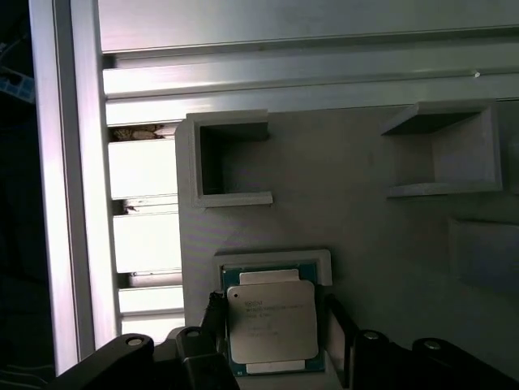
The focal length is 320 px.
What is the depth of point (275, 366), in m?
0.16
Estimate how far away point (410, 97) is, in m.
0.17
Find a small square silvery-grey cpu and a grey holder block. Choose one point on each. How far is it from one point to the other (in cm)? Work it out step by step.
Small square silvery-grey cpu: pixel (272, 317), depth ≈ 15.8 cm
Grey holder block: pixel (446, 141), depth ≈ 15.3 cm
Offset across the image ≈ 11.9 cm
Depth offset = 15.8 − 15.3 = 0.5 cm
Straight-line distance = √(offset across the image² + depth offset²) = √(11.9² + 0.5²) = 11.9 cm
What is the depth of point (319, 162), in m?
0.17
